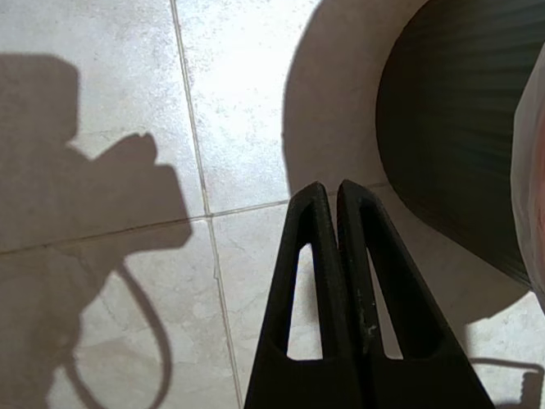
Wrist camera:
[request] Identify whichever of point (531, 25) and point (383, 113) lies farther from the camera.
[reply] Point (383, 113) is more distant.
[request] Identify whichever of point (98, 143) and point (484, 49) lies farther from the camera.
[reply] Point (98, 143) is more distant.
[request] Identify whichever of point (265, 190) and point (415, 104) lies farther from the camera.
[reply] Point (265, 190) is more distant.
